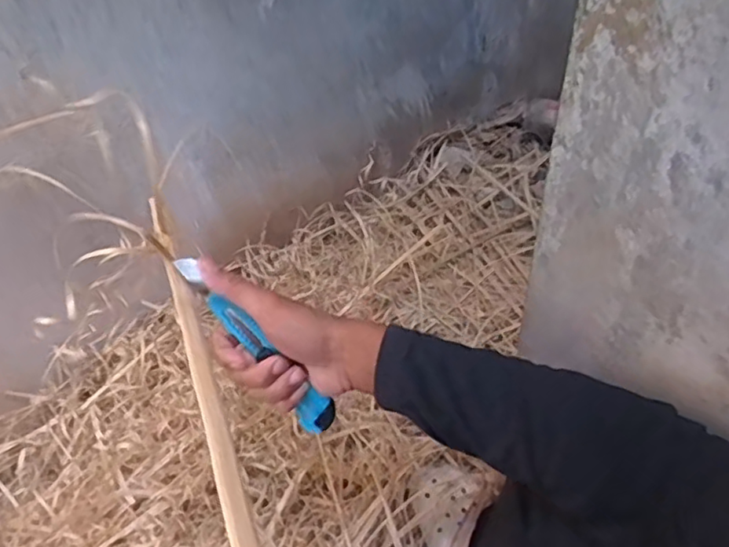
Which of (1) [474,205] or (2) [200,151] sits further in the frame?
(1) [474,205]

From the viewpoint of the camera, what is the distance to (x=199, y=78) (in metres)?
0.832

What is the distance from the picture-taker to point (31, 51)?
2.219ft

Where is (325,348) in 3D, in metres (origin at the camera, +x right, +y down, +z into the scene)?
(-0.028, 0.053, 0.434)

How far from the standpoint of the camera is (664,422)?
390mm

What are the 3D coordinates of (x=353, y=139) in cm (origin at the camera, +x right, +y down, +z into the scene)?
(-2.1, -24.5, 111.4)

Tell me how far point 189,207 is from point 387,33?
17.17 inches

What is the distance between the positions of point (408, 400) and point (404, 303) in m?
0.608

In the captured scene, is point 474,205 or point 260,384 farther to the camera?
point 474,205

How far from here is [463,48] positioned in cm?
115.6

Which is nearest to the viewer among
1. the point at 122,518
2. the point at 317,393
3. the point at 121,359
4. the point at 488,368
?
the point at 488,368

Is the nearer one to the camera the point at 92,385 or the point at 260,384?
the point at 260,384

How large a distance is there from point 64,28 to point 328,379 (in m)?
0.526

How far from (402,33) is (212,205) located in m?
0.434

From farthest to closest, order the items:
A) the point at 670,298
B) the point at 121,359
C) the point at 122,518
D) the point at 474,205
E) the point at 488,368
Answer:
the point at 474,205
the point at 121,359
the point at 122,518
the point at 488,368
the point at 670,298

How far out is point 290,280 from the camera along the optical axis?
1.053 m

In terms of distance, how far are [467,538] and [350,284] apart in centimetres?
44.4

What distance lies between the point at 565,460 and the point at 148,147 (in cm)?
35.4

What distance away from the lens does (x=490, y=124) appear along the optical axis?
135.5 cm

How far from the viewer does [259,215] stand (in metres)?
1.044

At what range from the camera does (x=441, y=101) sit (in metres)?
1.208

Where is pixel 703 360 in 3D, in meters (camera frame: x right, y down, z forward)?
(0.219, 0.056, 0.392)

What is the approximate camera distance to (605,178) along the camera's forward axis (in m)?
0.365
